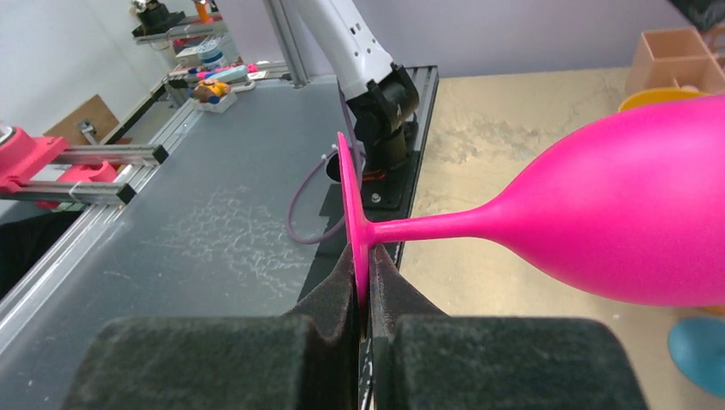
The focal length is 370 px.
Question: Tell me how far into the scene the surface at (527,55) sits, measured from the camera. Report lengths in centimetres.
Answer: Approximately 69.5 cm.

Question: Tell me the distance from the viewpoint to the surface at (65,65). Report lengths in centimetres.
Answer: Approximately 224.3 cm.

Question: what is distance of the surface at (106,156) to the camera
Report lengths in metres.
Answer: Approximately 0.758 m.

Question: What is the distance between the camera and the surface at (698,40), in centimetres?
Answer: Approximately 49.9 cm.

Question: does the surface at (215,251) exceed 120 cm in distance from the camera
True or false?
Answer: False.

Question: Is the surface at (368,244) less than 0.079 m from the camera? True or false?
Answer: False.

